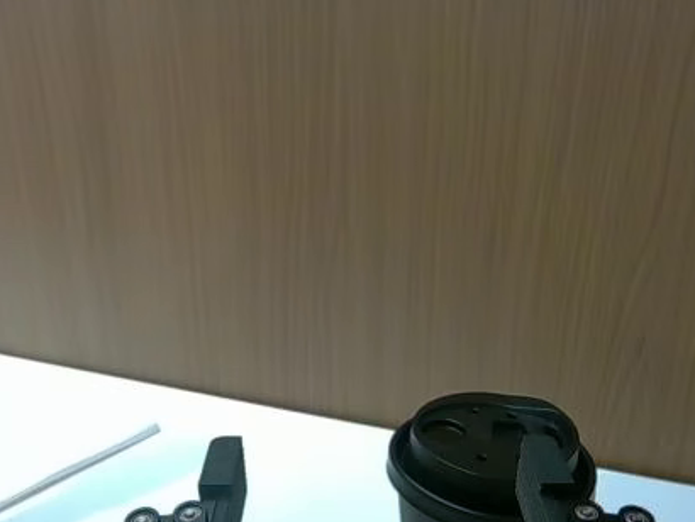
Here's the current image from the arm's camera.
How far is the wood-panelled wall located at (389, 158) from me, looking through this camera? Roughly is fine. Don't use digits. Forty-three centimetres.
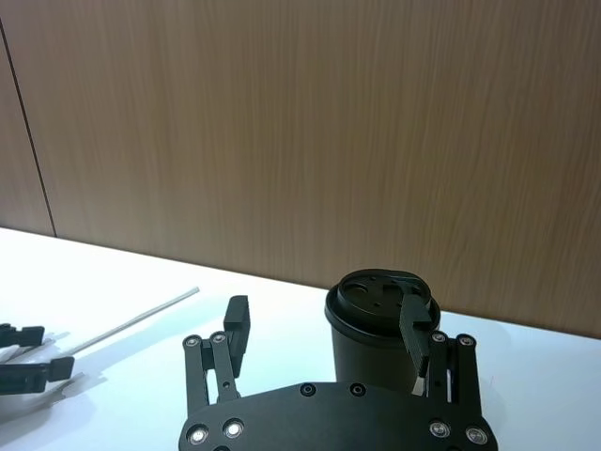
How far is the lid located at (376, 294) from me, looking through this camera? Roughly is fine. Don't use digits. Twenty-eight centimetres.
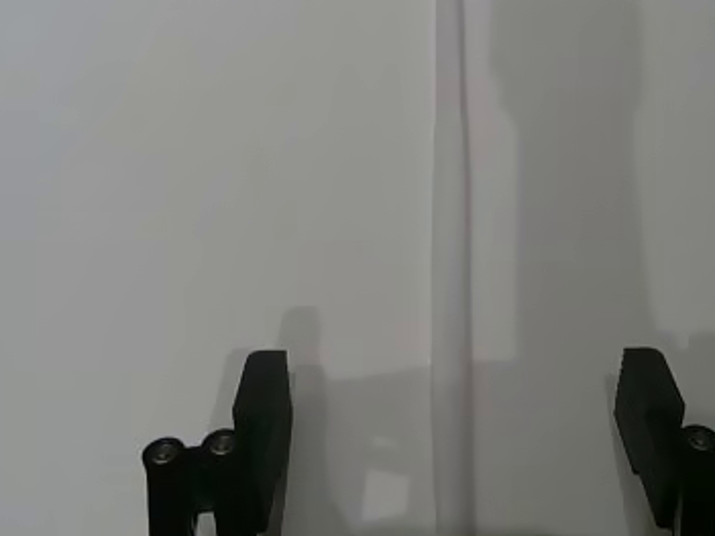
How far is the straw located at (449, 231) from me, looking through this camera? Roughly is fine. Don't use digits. Twenty-one centimetres.
